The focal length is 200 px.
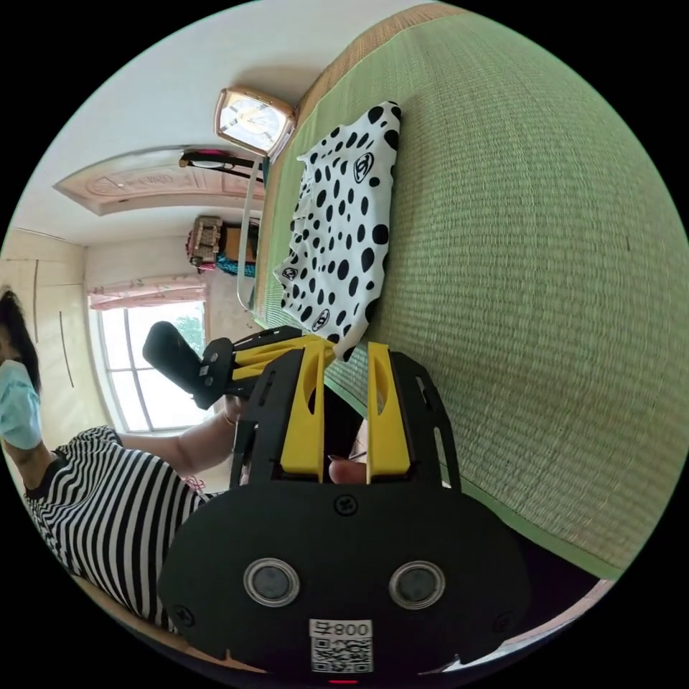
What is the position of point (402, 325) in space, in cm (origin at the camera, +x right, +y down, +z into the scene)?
(5.7, -2.4, 19.6)

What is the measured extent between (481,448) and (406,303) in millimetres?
147

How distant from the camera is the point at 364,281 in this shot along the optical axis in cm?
22.6

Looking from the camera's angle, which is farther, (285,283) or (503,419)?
(285,283)

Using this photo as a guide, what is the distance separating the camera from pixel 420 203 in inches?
6.36

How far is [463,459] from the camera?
13.9 cm

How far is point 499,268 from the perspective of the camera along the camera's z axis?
11.3cm

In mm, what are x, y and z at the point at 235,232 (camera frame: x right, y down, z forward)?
(-1251, -1318, 1862)

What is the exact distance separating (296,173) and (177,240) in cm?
279.2

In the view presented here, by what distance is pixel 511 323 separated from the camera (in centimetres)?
11.0

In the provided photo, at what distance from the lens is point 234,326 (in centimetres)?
276.7

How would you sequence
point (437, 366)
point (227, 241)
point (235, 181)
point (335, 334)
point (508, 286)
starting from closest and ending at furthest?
point (508, 286) → point (437, 366) → point (335, 334) → point (235, 181) → point (227, 241)

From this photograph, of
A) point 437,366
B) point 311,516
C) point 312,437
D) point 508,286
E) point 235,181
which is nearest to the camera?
point 311,516

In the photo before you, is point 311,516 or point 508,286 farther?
point 508,286

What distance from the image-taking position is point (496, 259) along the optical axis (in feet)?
0.374

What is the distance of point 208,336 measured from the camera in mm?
2600

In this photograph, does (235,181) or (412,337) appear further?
(235,181)

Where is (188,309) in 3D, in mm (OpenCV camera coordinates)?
(-2273, -576, 2367)

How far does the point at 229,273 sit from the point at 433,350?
3072 millimetres

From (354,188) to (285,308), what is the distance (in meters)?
0.296

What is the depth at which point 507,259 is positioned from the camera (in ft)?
0.351

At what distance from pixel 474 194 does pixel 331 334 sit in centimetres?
23.5

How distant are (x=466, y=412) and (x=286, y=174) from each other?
2.733 ft
